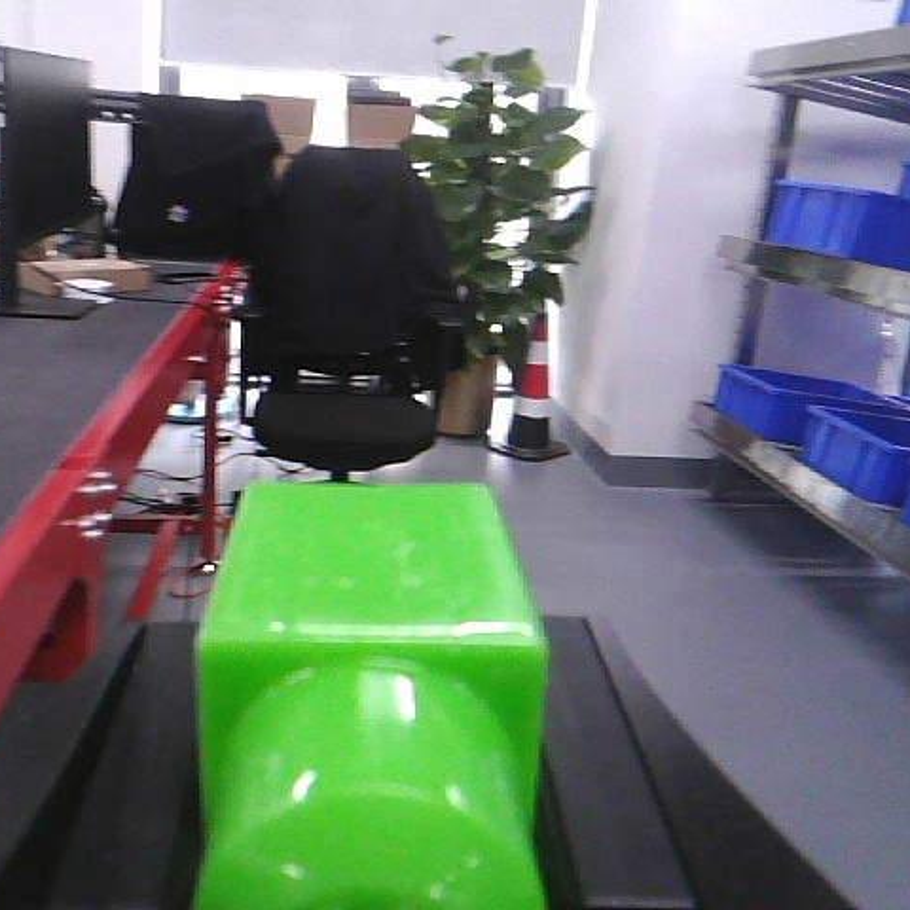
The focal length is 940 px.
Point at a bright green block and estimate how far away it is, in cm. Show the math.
Position in the image: (370, 590)
Edge pixels: (197, 694), (544, 699)
Apparent size = √((544 − 197)² + (699 − 694)²) = 347 px
Physical size ≈ 3.2 cm
Depth = focal length × physical size ÷ apparent size = 940 × 3.2 ÷ 347 = 8.7 cm
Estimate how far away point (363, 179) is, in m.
3.053
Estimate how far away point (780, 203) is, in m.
3.101
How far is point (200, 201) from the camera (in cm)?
297.3
